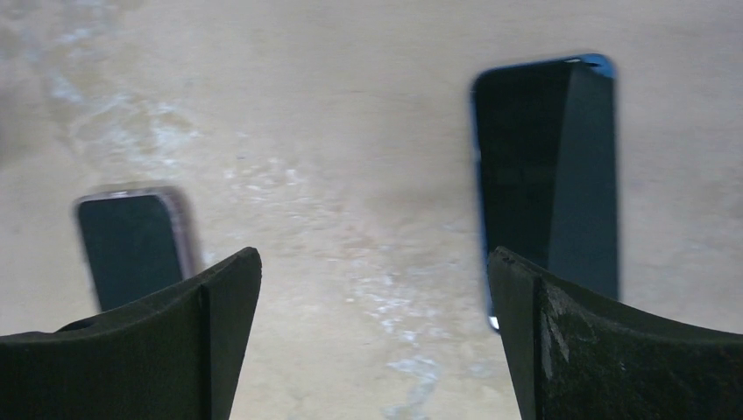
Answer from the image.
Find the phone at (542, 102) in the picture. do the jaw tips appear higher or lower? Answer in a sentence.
The jaw tips are lower in the picture.
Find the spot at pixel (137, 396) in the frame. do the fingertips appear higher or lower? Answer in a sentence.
In the frame, the fingertips appear higher than the spot at pixel (137, 396).
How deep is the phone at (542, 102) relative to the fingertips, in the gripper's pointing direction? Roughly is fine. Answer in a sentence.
Along the tool axis, the phone at (542, 102) sits beyond the tool tip by 8 centimetres.
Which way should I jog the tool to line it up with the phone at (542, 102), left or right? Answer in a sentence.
To line up with the phone at (542, 102), the gripper must shift right.
